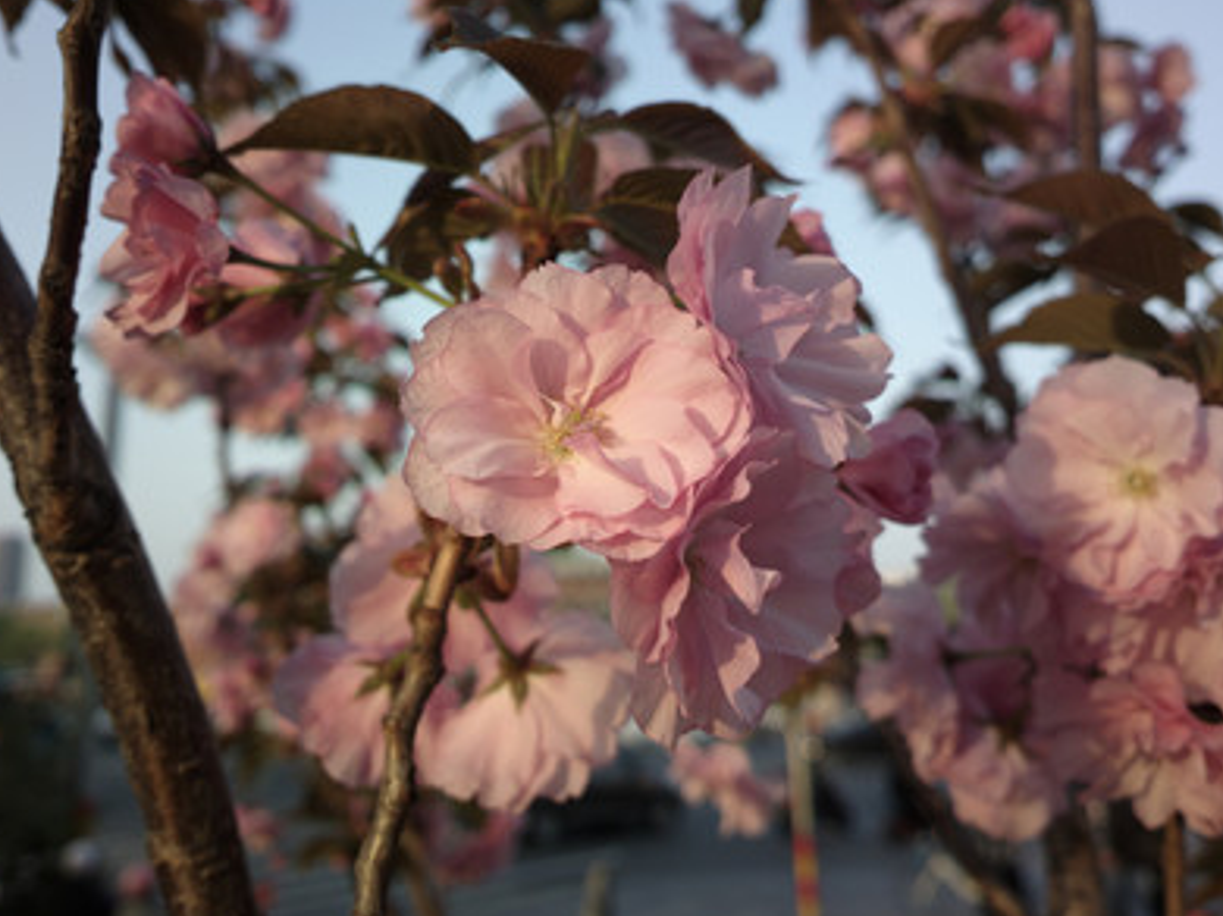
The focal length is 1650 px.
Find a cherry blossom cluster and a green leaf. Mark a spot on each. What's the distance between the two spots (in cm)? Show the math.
Cherry blossom cluster: pixel (672, 447), depth ~ 21.9 cm
Green leaf: pixel (368, 127), depth ~ 28.8 cm
Difference across the image ~ 7.2 cm
Depth difference = 28.8 - 21.9 = 6.9 cm
Total distance = sqrt(difference across the image**2 + depth difference**2) = sqrt(7.2**2 + 6.9**2) = 10.0 cm
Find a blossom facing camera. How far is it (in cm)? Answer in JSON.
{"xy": [572, 412], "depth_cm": 23.2}
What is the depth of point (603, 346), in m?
0.230
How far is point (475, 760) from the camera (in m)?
0.310
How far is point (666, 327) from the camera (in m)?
0.226
